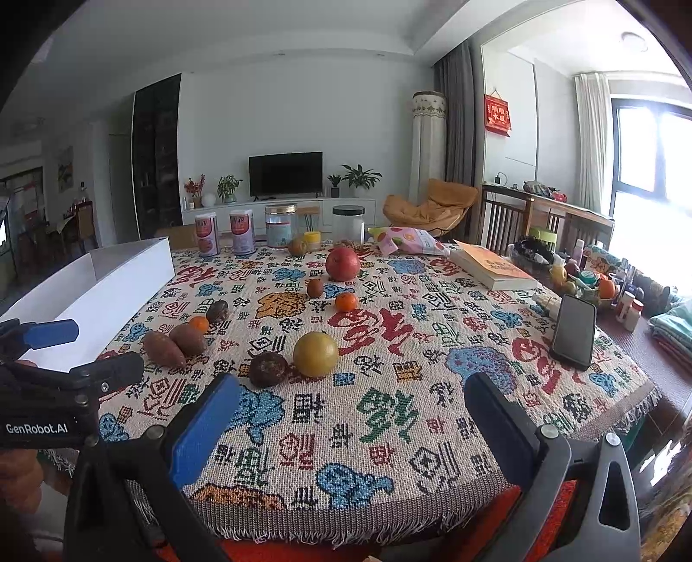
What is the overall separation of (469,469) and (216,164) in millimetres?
3523

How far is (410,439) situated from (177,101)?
3.853 metres

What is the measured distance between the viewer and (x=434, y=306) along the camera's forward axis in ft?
1.438

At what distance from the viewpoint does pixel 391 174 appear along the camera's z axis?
2924 millimetres

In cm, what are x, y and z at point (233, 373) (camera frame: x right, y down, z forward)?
(-13.8, 9.1, 28.6)

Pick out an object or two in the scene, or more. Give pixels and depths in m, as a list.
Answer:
- yellow-green fruit (315,354): 0.274 m

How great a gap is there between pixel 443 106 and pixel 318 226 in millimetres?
2041

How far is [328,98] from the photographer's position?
247.9 cm

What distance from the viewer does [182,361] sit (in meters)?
0.275

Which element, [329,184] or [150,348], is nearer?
[150,348]

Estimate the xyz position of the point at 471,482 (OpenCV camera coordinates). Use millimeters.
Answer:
(102, 156, 167)

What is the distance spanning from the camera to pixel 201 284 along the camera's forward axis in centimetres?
51.2

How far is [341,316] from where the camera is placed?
412 mm

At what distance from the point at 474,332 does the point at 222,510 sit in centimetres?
38.5

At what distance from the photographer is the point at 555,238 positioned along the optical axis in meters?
1.674

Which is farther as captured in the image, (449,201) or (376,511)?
(449,201)

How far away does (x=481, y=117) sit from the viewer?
6.330 feet

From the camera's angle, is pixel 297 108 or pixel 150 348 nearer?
pixel 150 348
